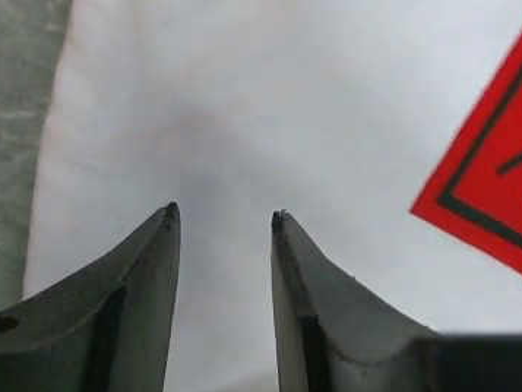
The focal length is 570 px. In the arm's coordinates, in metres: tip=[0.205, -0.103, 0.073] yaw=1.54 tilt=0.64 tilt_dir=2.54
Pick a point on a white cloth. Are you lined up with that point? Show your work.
White cloth: pixel (287, 47)
Going straight down, the gripper lands at: (165, 145)
Error right in the picture ≈ 0.046 m
Error up in the picture ≈ 0.033 m
Picture right, in the arm's axes = (cos(yaw), sin(yaw)) = (cos(1.54), sin(1.54)) = (0.031, 1.000)
Picture up, in the arm's axes = (-sin(yaw), cos(yaw)) = (-1.000, 0.031)
Move = error right × picture right + error up × picture up = 0.046 × (0.031, 1.000) + 0.033 × (-1.000, 0.031) = (-0.032, 0.047) m
Target = tip + move = (0.205, -0.103) + (-0.032, 0.047) = (0.173, -0.056) m
Length of the move = √((-0.032)² + 0.047²) = 0.057 m
Lined up (within 0.02 m)? 0.057 ≥ 0.02, so no
